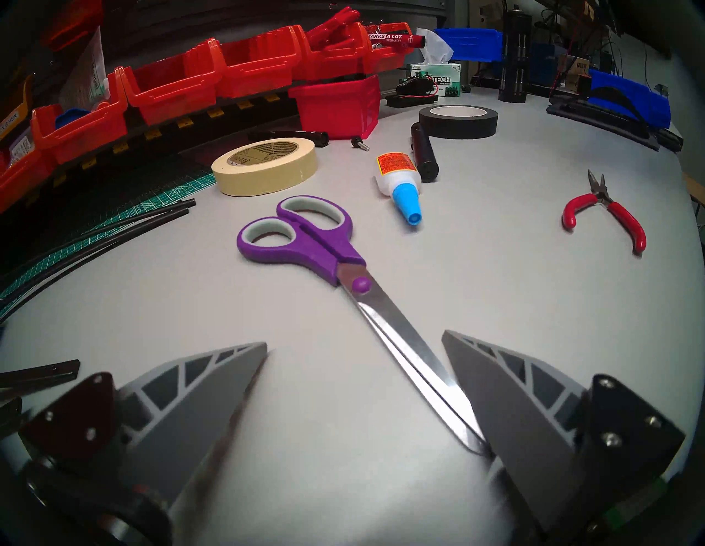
Prompt: Does the gap between the lens and the spot at (x=268, y=413) exceed 7 inches? Write 1 for yes and 0 for no.
Response: 0

Prompt: How far do you reckon the scissors located at (x=324, y=251) is from the spot at (x=531, y=117)? Answer in inches. Just the number.
Response: 19.8

Prompt: What depth does the camera see the scissors located at (x=324, y=251) at? Answer in inches. Just the number.
Response: 6.3

Prompt: Checking: how far is the spot at (x=531, y=117) from my camera right now? Answer in inches. Just the number.
Response: 16.5

Prompt: Which of the spot at (x=326, y=414) and the spot at (x=118, y=235) is at the front, depth-wise?
Response: spot at (x=326, y=414)

Prompt: What's the distance from my viewpoint to the spot at (x=358, y=426)? Answer in inches. Just the number.
Response: 3.8

